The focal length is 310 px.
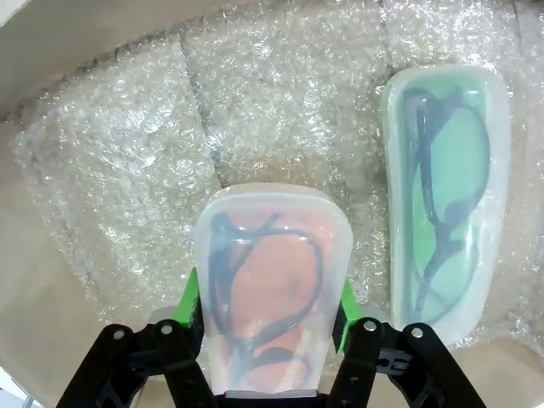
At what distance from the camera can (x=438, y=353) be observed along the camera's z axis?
8.2 cm

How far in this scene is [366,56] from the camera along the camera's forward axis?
0.414ft

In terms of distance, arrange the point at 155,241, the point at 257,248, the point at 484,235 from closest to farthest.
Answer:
the point at 257,248 < the point at 484,235 < the point at 155,241

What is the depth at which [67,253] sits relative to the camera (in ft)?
0.585

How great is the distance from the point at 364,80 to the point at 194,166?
0.094m

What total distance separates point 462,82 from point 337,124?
0.065 meters

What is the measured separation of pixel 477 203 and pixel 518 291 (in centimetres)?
11.9

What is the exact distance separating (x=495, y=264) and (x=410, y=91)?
14.3cm

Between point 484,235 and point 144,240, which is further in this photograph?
point 144,240

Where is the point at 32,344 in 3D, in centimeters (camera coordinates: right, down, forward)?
(-14.8, 8.3, 13.5)

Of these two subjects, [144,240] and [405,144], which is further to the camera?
[144,240]

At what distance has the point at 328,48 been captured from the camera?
0.413ft

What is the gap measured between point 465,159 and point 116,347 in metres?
0.162

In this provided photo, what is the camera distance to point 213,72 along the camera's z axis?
133mm

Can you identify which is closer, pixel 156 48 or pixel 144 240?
pixel 156 48

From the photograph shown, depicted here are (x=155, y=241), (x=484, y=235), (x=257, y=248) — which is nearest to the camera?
(x=257, y=248)

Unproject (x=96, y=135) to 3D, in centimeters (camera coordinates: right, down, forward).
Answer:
(-9.7, -4.1, 14.7)

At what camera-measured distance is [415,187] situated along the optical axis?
130mm

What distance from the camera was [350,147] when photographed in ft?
0.472

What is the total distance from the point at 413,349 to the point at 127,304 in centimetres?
18.7

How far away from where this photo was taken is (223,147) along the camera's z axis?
0.148 meters

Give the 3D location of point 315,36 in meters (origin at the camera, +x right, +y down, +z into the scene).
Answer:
(0.020, -0.079, 0.124)

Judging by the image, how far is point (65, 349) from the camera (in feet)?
0.527
